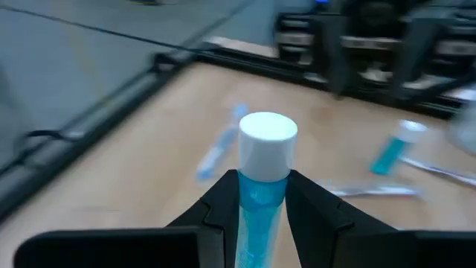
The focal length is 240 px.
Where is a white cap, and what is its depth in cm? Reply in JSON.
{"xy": [268, 129], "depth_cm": 8.4}
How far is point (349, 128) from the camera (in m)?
0.45
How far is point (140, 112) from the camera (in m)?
0.44
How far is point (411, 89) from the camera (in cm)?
50.4
